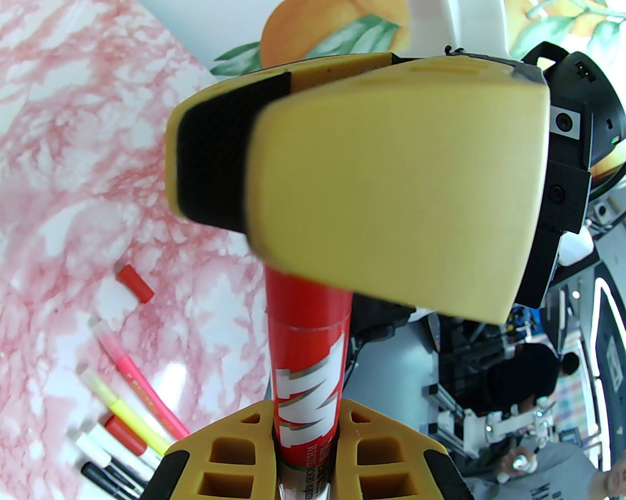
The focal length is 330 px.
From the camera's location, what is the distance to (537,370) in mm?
1927

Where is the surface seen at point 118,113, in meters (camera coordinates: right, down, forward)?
(-0.222, -0.165, 0.321)

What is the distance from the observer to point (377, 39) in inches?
17.94

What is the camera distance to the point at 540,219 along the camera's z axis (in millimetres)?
75

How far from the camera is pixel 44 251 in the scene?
213mm

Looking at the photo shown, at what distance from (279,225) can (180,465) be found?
6.0cm

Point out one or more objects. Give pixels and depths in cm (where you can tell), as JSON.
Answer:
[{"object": "red label", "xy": [307, 391], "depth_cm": 5.7}, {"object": "red pen cap", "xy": [309, 304]}, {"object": "loose red cap", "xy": [134, 282], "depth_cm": 27.2}]

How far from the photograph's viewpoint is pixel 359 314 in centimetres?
39.2

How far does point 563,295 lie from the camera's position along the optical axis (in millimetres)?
496

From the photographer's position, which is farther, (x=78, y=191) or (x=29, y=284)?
(x=78, y=191)

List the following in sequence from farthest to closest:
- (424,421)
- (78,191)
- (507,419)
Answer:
(507,419)
(424,421)
(78,191)

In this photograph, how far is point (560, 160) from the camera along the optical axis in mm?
69

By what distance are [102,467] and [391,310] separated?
13.49 inches

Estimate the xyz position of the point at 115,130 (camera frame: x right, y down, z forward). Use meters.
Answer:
(-0.216, -0.139, 0.312)

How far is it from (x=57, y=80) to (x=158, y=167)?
18.2 cm

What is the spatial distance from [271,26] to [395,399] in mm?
734

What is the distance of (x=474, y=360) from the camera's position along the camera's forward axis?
9.482 feet
